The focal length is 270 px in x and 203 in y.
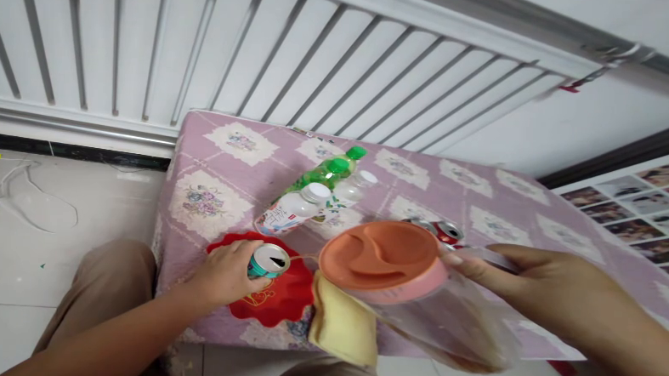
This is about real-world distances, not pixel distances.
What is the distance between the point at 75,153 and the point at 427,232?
1211mm

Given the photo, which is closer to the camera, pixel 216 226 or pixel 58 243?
pixel 216 226

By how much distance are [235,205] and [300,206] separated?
16.6 centimetres

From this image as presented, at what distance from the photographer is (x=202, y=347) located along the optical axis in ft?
2.263

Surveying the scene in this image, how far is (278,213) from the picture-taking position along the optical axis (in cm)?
48.1

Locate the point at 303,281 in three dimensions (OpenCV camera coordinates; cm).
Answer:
(-4.8, 21.0, 48.3)

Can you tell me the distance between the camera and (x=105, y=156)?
87.2 centimetres

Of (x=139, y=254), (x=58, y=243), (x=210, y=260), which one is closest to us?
(x=210, y=260)

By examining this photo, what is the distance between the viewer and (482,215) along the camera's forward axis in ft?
3.718

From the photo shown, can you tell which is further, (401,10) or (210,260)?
(401,10)

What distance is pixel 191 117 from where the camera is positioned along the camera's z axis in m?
0.709

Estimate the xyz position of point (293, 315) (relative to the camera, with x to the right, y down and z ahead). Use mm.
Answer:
(-56, 252, 416)

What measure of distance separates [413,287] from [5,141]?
135.2 cm

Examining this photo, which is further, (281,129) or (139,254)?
(281,129)

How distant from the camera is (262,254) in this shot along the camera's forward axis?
0.398 metres

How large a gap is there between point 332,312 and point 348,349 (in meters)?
0.060

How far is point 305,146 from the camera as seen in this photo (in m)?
0.906

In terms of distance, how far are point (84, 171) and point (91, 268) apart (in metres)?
0.802

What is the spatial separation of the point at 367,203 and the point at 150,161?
34.25 inches

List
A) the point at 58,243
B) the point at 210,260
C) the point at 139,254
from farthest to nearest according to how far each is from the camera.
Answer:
the point at 58,243
the point at 139,254
the point at 210,260

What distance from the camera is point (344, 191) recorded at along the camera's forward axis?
1.928ft

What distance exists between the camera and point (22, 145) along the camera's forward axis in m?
0.651

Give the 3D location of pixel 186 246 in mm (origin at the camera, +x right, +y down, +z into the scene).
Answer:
(-235, 136, 410)
